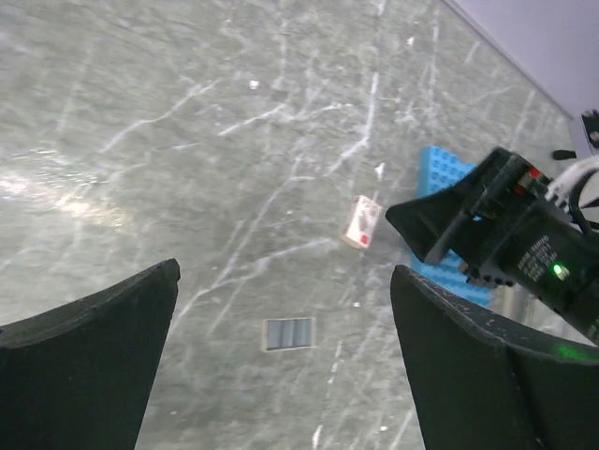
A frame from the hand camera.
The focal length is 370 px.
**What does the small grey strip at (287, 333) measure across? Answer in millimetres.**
28 mm

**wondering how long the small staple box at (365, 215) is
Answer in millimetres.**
55 mm

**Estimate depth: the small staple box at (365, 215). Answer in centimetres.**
40.4 cm

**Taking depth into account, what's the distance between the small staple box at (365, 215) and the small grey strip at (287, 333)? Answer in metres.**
0.151 m

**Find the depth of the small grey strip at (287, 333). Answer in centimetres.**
36.3 cm

